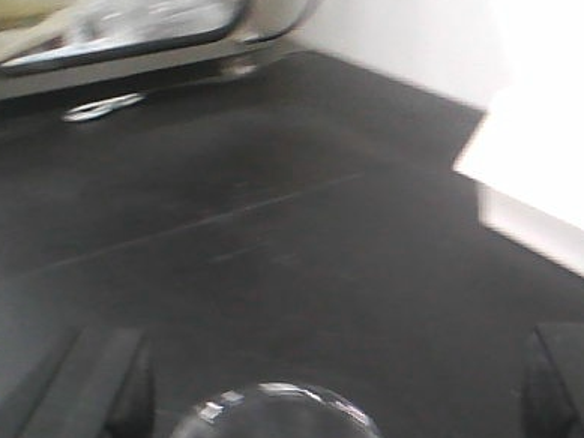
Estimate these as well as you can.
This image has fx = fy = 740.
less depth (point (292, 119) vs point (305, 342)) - Point (305, 342)
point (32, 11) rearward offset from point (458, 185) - 41.6 cm
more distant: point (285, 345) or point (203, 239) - Point (203, 239)
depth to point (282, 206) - 68.6 cm
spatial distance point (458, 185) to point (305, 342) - 27.6 cm
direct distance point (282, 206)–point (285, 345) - 20.8 cm
